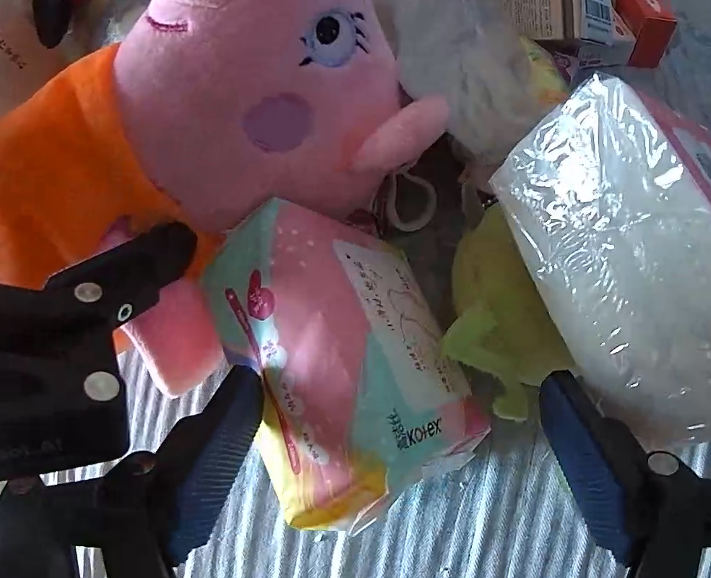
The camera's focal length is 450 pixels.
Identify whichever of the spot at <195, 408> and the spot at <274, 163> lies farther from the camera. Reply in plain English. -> Between the spot at <195, 408> and the spot at <274, 163>, the object deeper in the scene is the spot at <195, 408>.
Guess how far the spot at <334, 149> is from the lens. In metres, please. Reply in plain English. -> The picture puts the spot at <334, 149> at a depth of 0.125 m.
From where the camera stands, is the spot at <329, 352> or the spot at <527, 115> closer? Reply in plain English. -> In this photo, of the spot at <329, 352> and the spot at <527, 115>, the one closer to the camera is the spot at <329, 352>.
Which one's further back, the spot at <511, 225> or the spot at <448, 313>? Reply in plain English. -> Of the spot at <511, 225> and the spot at <448, 313>, the more remote from the camera is the spot at <448, 313>.
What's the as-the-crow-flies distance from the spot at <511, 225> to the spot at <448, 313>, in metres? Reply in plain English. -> The distance from the spot at <511, 225> to the spot at <448, 313> is 0.072 m.
